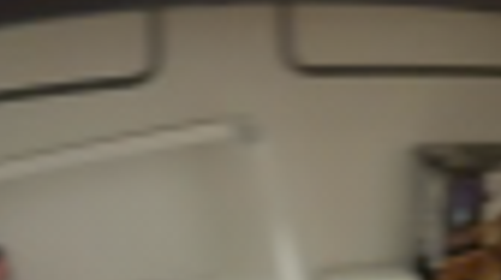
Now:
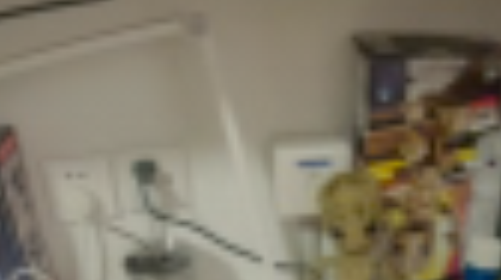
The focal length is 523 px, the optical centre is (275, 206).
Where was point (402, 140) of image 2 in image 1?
[477, 266]
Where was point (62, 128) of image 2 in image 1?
[66, 254]
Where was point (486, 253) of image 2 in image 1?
out of view
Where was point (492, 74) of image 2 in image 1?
out of view
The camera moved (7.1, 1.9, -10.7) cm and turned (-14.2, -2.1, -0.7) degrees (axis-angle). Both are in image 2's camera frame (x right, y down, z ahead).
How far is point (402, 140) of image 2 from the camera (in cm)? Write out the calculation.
In image 1: (477, 266)
Lens distortion: too large to triangulate
Depth by eye ≈ 58.2 cm
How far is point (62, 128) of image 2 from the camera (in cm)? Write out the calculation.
In image 1: (66, 254)
Lens distortion: too large to triangulate
Depth by eye ≈ 59.5 cm
